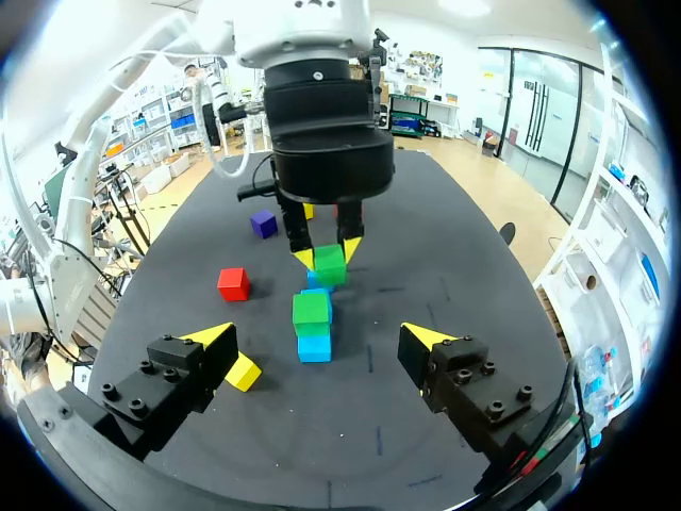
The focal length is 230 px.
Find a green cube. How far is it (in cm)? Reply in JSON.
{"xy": [311, 308], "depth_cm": 18.8}
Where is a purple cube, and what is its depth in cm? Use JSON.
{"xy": [263, 223], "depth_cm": 32.9}
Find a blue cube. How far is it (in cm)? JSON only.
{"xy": [315, 346], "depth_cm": 19.1}
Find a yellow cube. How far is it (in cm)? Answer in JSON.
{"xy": [245, 372], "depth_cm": 16.9}
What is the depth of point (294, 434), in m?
0.15
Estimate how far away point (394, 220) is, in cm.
37.6
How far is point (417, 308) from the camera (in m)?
0.25
